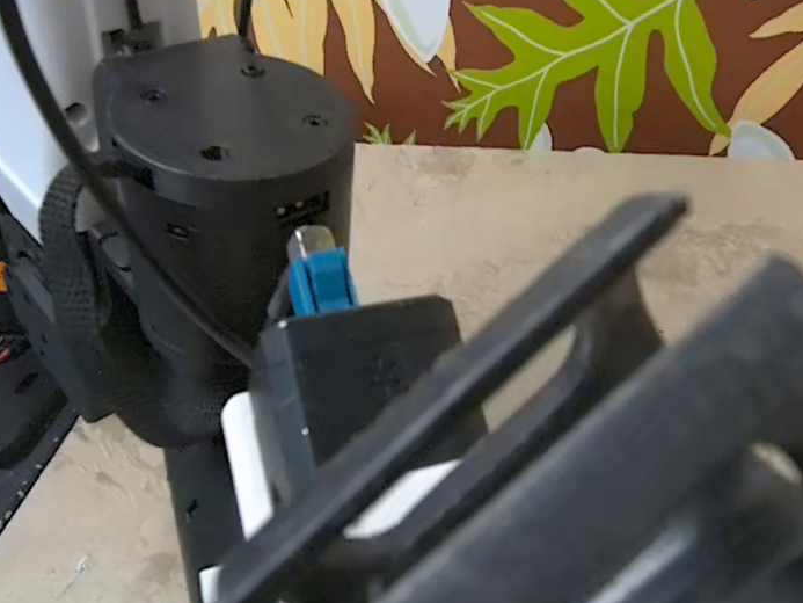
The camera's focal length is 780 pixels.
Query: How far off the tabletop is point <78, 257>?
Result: about 14.6 centimeters
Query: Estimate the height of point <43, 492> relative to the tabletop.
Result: about 0.0 centimeters
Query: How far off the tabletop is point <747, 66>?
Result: about 4.8 centimeters
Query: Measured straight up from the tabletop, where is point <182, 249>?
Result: about 15.8 centimeters
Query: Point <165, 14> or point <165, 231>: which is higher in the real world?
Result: point <165, 14>
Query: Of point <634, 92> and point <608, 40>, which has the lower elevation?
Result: point <634, 92>
